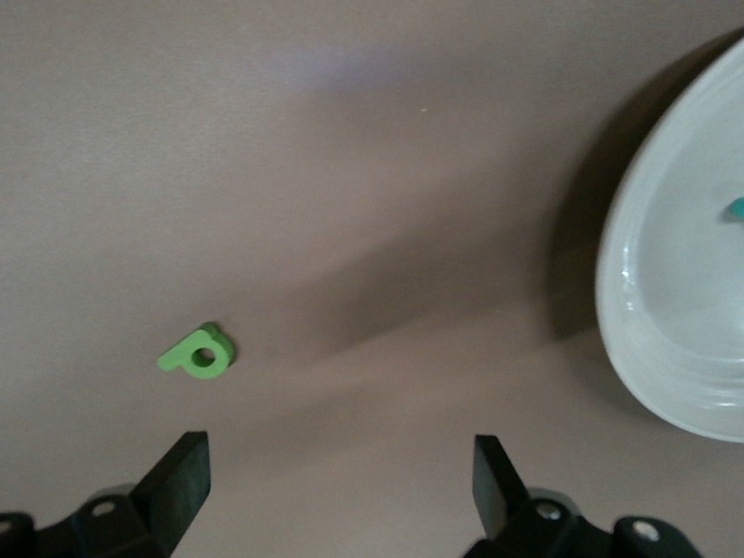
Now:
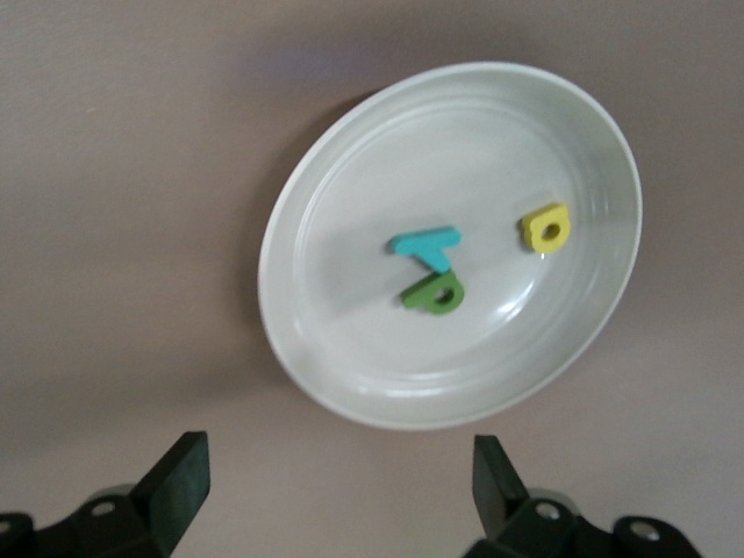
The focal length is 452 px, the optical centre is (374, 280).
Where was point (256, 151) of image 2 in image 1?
[577, 126]
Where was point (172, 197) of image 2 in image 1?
[487, 190]
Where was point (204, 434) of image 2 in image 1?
on the gripper
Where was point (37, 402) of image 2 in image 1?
[342, 423]
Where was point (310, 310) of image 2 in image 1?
[636, 302]
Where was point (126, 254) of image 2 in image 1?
[437, 258]
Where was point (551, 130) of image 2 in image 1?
out of view
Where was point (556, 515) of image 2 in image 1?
on the gripper
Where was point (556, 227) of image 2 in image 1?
out of view
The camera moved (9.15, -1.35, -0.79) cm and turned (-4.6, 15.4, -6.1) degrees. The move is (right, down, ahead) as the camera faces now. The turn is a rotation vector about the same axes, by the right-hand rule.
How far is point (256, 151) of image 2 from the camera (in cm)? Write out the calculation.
In image 1: (577, 126)
Lens distortion: small
With the camera's turn undone = (577, 126) rotated by (4.6, -15.4, 6.1) degrees = (463, 114)
Parallax in x = 463 - 256 = 207 px
Pixels from centre = 463 - 374 = 89 px
Depth = (focal length * move right - pixels from centre * move ahead) / parallax = (452 * 9.15 - 89 * (-0.79)) / 207 = (4135.8 - (-70.31)) / 207 = 4206.11 / 207 = 20.3 cm
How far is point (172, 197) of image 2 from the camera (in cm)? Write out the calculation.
In image 1: (487, 190)
Lens distortion: small
With the camera's turn undone = (487, 190) rotated by (4.6, -15.4, 6.1) degrees = (375, 161)
Parallax in x = 375 - 172 = 203 px
Pixels from centre = 375 - 374 = 1 px
Depth = (focal length * move right - pixels from centre * move ahead) / parallax = (452 * 9.15 - 1 * (-0.79)) / 203 = (4135.8 - (-0.79)) / 203 = 4136.59 / 203 = 20.4 cm
